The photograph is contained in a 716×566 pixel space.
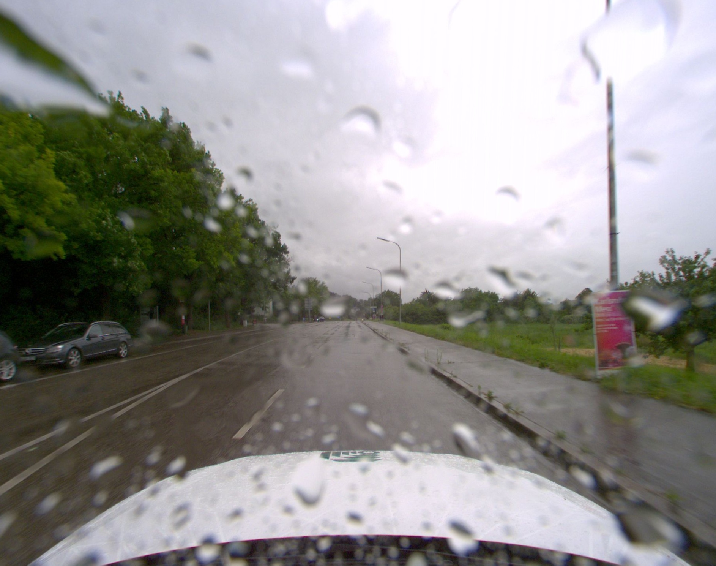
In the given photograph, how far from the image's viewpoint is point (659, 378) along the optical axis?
5.96 m

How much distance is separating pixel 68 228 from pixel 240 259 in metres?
13.0

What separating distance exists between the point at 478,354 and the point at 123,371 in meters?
10.5

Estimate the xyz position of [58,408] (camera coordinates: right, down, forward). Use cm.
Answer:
(-509, 209, 588)

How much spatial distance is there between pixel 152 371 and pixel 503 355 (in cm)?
1007

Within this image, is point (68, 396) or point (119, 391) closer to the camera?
point (68, 396)

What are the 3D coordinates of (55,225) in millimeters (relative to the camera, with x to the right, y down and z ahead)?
(-11101, -2040, 13203)

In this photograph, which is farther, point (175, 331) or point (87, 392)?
point (175, 331)

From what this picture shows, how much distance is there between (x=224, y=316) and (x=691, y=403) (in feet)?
158

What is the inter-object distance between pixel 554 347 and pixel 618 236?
13.0 feet

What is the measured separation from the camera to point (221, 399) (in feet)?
21.1

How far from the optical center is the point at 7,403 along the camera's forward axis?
6.22 meters

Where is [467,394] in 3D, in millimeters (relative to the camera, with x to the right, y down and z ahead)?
(1991, 2037, 6752)

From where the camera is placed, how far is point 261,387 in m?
7.47

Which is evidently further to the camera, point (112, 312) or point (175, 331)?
point (175, 331)

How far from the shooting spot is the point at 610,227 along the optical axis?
713 cm

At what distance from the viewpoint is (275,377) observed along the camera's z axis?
864cm

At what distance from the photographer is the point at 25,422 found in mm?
5036

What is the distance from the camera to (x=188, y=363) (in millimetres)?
11842

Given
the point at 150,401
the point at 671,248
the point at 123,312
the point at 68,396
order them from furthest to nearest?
the point at 123,312 → the point at 671,248 → the point at 68,396 → the point at 150,401

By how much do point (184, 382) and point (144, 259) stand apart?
1459cm

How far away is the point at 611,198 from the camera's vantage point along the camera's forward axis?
280 inches

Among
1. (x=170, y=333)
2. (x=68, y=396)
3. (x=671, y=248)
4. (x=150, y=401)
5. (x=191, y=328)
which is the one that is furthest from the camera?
(x=191, y=328)
